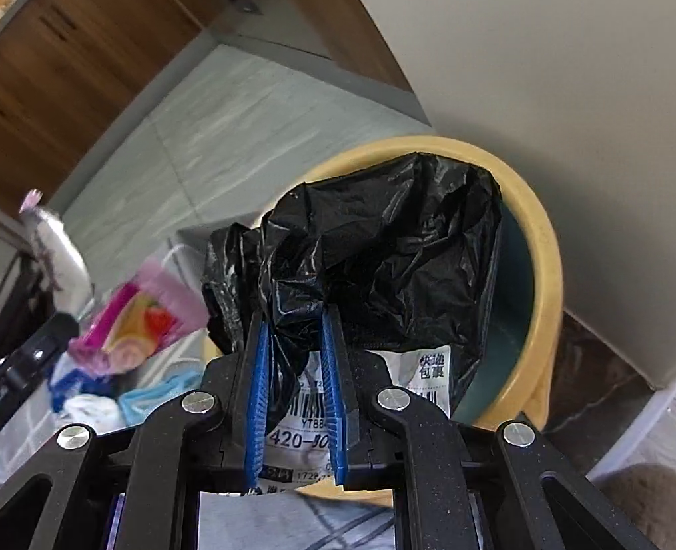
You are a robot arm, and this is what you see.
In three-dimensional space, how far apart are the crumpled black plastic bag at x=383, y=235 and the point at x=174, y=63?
169.5 cm
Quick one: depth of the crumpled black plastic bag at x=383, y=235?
13.7 cm
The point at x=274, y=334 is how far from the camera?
11.4 cm
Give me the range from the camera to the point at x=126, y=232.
108.6 cm
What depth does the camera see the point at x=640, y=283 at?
24.6 cm
